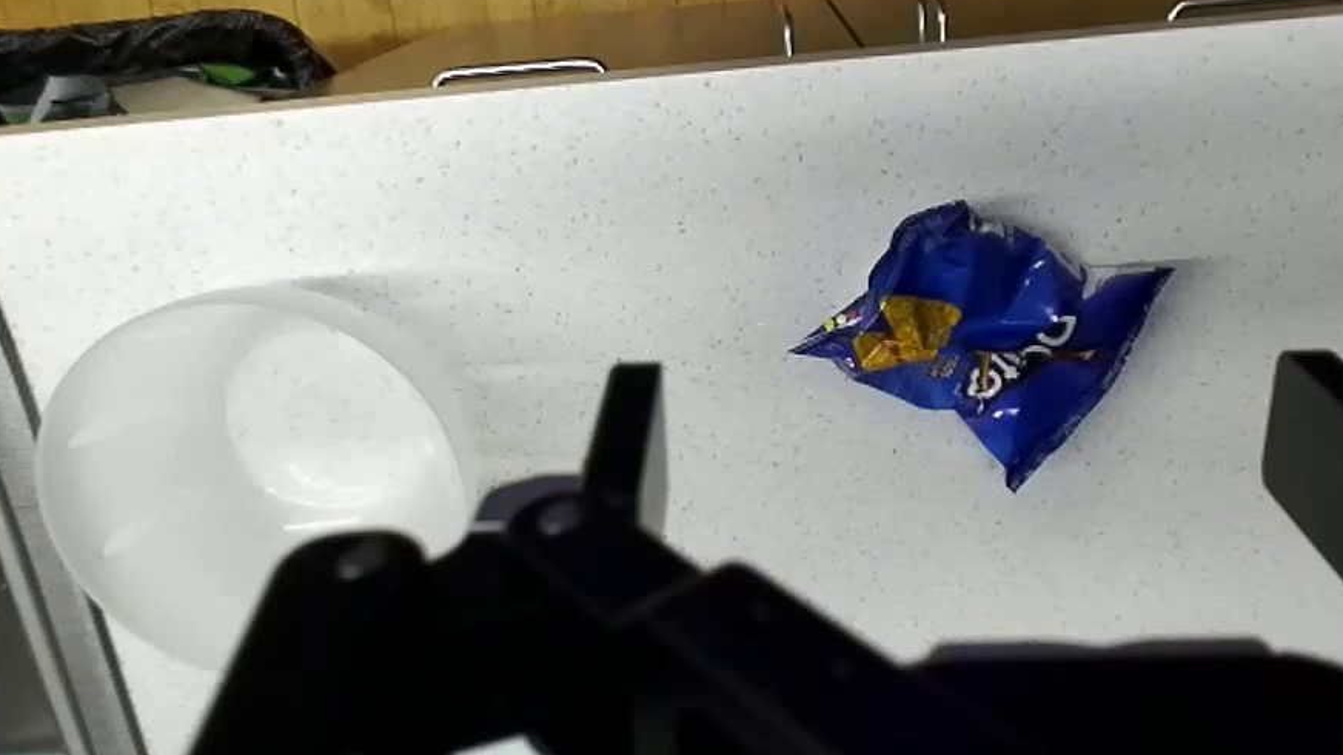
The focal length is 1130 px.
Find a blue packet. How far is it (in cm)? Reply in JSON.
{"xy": [981, 332], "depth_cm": 54.3}
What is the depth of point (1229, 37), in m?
0.540
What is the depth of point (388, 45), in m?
1.401
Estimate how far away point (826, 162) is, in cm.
56.0
